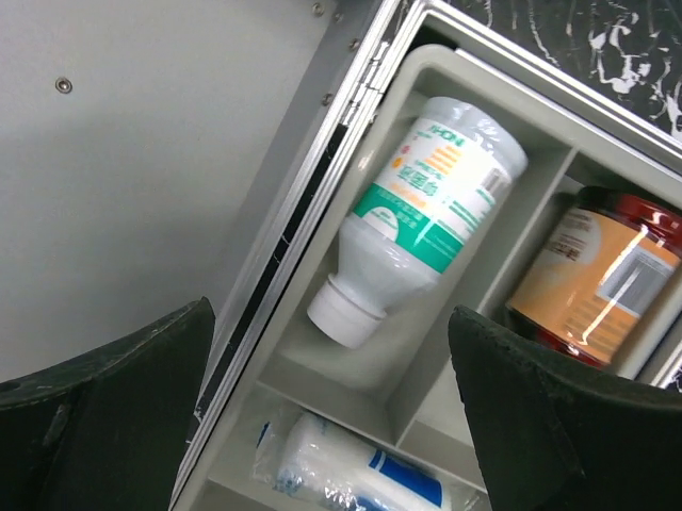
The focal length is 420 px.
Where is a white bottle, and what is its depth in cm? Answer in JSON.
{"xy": [455, 162], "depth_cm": 14.8}
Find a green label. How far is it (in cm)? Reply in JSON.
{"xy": [427, 238], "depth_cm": 15.2}
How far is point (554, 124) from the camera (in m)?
0.153
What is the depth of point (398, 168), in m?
0.157
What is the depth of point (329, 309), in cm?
16.8
